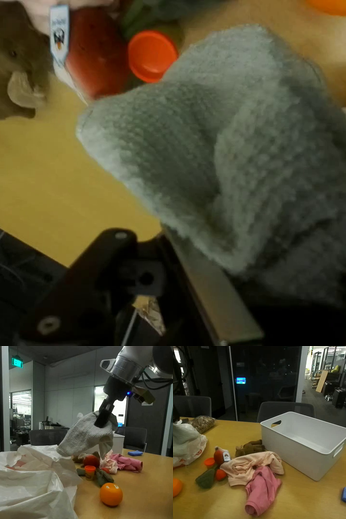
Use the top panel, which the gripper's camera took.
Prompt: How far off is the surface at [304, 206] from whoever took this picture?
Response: 9.8 cm.

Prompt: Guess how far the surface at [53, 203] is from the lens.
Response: 63.8 cm.

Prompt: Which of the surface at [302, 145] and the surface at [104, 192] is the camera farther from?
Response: The surface at [104, 192].

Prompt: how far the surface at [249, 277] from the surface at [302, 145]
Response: 3.9 cm.

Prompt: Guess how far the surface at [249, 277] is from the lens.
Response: 9.9 cm.

